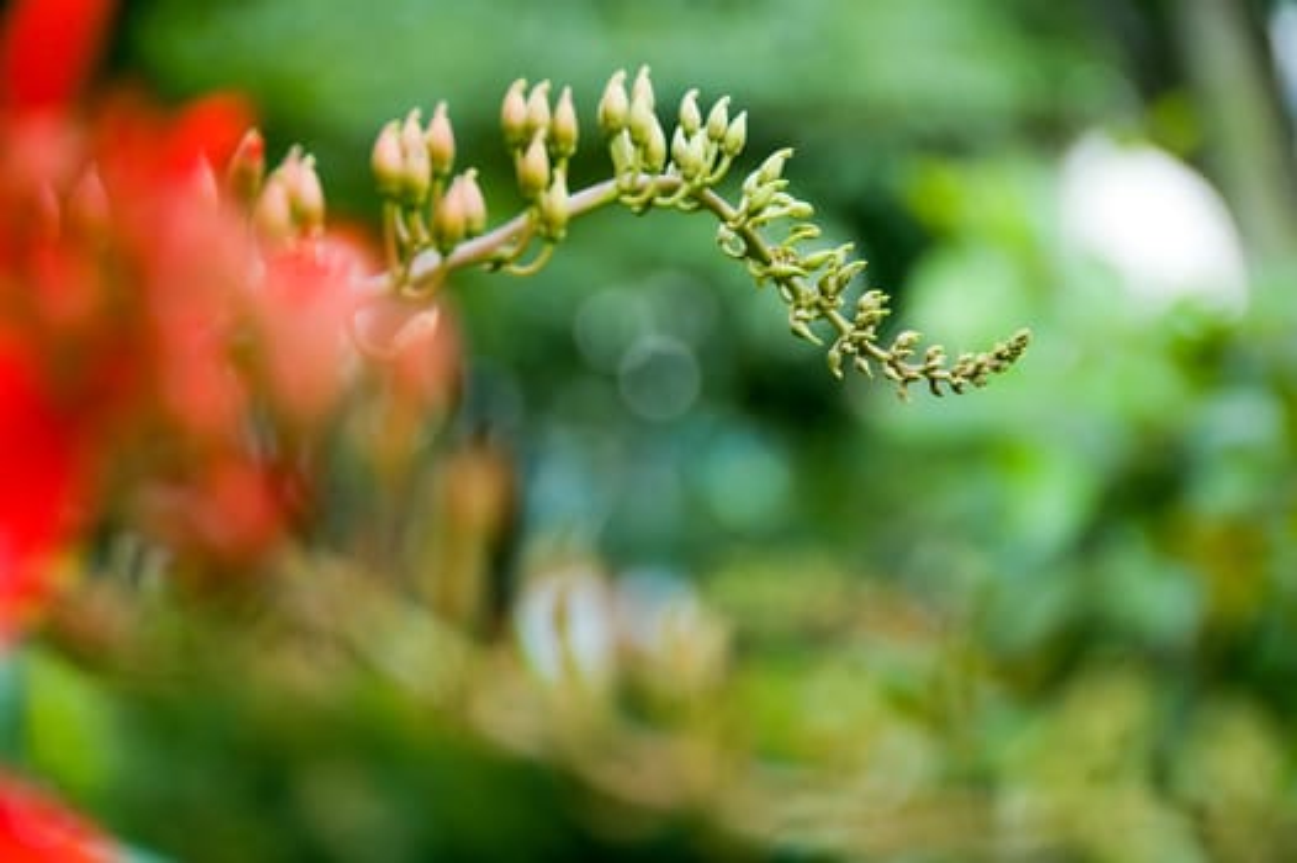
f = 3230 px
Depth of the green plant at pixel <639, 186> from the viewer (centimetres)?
That's 63.6 cm.
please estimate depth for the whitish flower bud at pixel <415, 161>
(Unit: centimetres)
Roughly 64.6 cm from the viewpoint.
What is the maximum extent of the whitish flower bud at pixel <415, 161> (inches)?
It's 0.7 in long.
